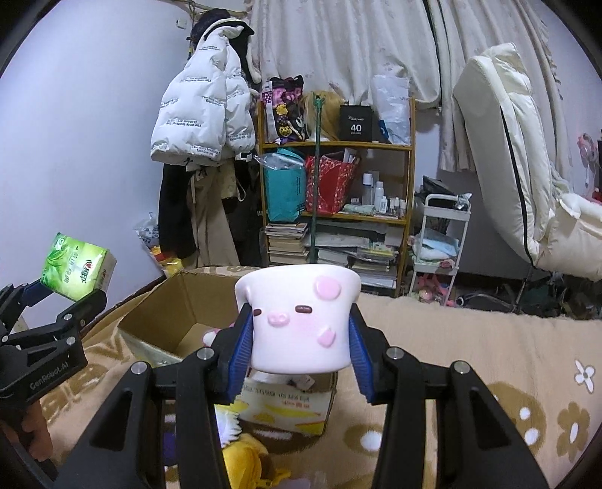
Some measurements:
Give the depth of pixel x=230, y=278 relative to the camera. approximately 302 millimeters
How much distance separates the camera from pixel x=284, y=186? approximately 977 millimeters
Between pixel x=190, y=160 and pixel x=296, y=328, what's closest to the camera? pixel x=296, y=328
